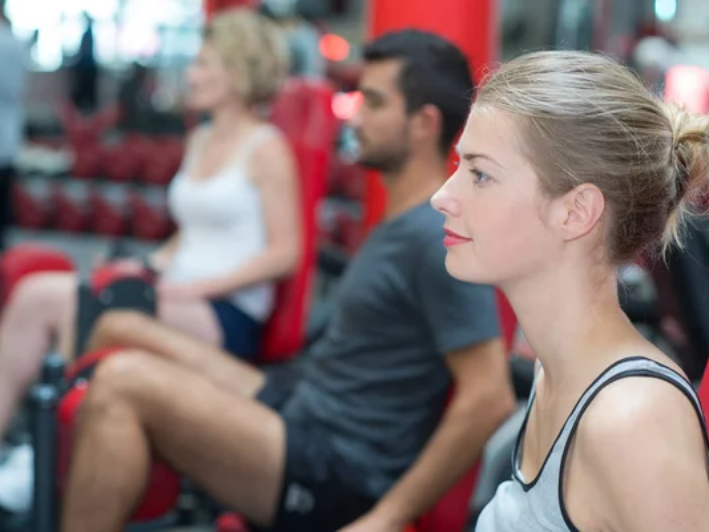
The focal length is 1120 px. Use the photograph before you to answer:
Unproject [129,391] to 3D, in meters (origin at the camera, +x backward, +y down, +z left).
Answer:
(-1.85, 0.21, 0.37)

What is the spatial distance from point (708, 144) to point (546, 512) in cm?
40

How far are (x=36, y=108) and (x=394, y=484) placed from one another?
1182 cm

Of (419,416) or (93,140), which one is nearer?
(419,416)

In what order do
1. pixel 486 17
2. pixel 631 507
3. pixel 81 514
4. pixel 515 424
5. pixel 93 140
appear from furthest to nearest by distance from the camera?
pixel 93 140
pixel 486 17
pixel 515 424
pixel 81 514
pixel 631 507

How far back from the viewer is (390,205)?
194 cm

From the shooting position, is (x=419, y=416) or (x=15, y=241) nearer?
(x=419, y=416)

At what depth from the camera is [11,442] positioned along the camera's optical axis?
2.67 meters

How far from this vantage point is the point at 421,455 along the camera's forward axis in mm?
1686

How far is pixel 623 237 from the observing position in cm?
110

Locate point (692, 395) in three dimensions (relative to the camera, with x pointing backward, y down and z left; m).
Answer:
(-0.99, 0.11, -0.30)

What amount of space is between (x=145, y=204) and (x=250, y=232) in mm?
4505

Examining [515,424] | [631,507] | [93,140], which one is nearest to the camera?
[631,507]

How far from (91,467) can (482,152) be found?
39.0 inches

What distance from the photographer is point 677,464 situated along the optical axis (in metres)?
0.93

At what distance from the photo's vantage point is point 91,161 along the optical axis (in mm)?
7899

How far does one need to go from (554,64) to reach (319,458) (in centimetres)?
95

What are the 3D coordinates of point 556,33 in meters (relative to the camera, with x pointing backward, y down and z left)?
(-12.04, -2.48, -2.16)

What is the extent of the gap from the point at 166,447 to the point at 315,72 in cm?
754

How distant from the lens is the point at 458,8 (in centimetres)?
284

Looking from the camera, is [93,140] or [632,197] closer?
[632,197]

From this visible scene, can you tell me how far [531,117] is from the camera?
1.09 m

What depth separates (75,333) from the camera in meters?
2.55
